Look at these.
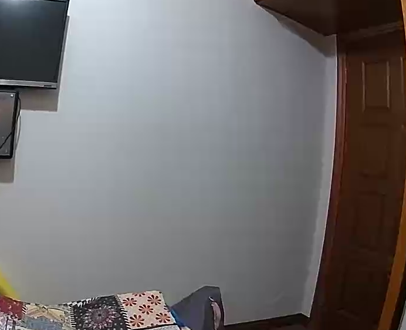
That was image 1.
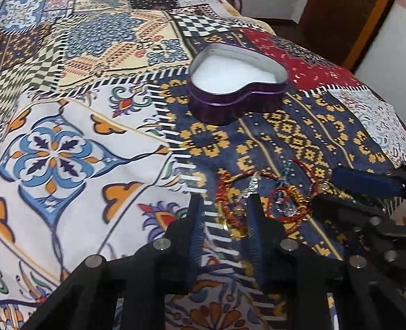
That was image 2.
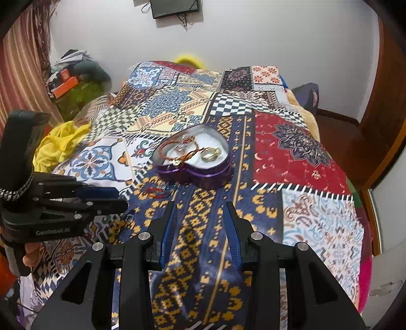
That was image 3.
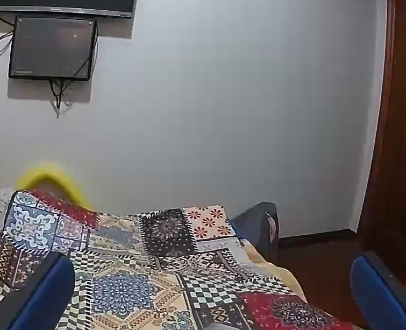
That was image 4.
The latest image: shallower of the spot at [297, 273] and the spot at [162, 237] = The spot at [162, 237].
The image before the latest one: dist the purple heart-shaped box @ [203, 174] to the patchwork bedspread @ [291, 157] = 0.13 m.
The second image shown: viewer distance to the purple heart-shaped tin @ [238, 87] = 0.18 m.
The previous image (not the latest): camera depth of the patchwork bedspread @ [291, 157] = 0.19 m.
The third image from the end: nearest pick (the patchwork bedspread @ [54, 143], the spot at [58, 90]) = The patchwork bedspread @ [54, 143].
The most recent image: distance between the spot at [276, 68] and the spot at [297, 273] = 1.21 m.
